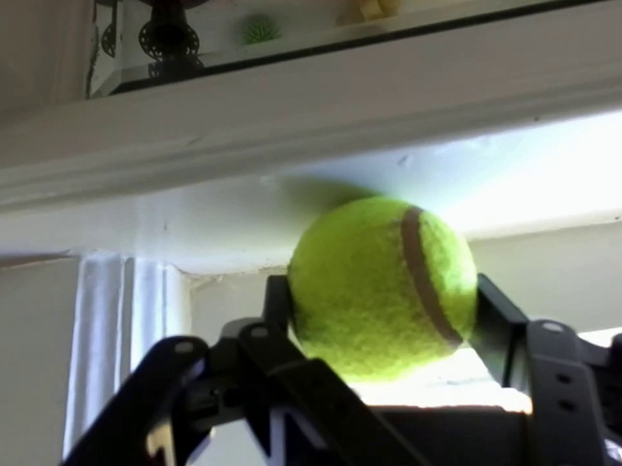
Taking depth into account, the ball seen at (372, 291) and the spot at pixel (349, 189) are 1.7in apart.
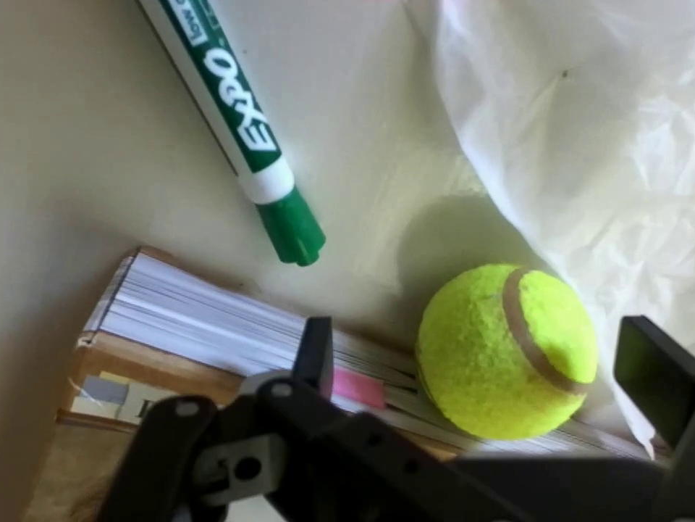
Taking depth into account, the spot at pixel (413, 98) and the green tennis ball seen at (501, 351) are 3.4in apart.
